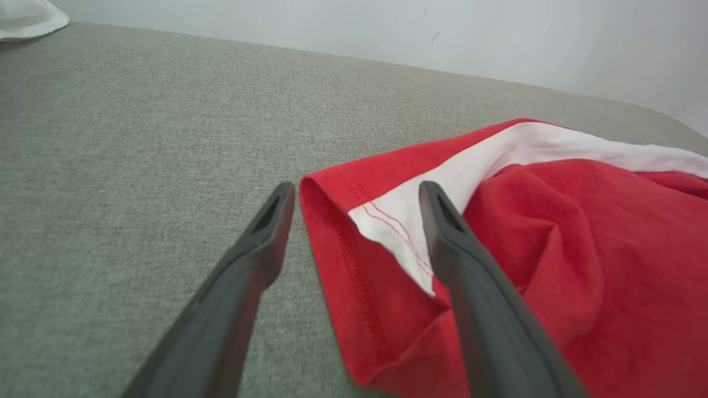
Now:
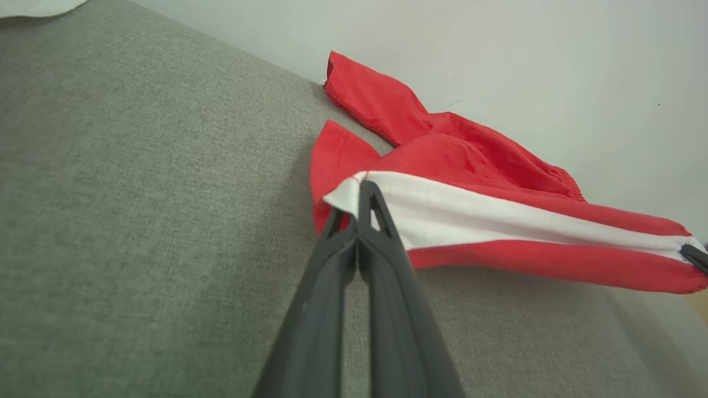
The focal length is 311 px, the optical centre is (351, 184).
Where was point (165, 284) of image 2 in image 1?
[173, 166]
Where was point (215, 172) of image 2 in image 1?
[210, 107]
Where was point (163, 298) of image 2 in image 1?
[172, 173]
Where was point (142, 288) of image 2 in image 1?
[158, 169]
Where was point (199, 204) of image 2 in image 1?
[197, 125]
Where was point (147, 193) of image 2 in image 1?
[159, 123]
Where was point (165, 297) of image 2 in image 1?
[174, 173]
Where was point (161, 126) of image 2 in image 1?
[169, 88]
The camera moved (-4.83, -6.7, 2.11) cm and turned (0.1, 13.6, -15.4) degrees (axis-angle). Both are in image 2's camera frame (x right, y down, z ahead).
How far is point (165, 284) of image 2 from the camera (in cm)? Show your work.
Match in image 1: (173, 166)
Lens distortion: small
Corrected for the turn = (173, 166) rotated by (-0.1, -13.6, 15.4) degrees = (73, 97)
Disparity in y = 97 - 284 = -187 px
Pixels from centre = 97 - 184 = -87 px
Depth = (focal length * move down - pixels from centre * move ahead) / disparity = (311 * (-6.7) - (-87) * 2.11) / (-187) = (-2083.7 - (-183.57)) / (-187) = -1900.13 / (-187) = 10.2 cm
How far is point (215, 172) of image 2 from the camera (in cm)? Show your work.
Match in image 1: (210, 107)
Lens distortion: small
Corrected for the turn = (210, 107) rotated by (-0.1, -13.6, 15.4) degrees = (141, 46)
Disparity in y = 46 - 172 = -126 px
Pixels from centre = 46 - 184 = -138 px
Depth = (focal length * move down - pixels from centre * move ahead) / disparity = (311 * (-6.7) - (-138) * 2.11) / (-126) = (-2083.7 - (-291.18)) / (-126) = -1792.52 / (-126) = 14.2 cm
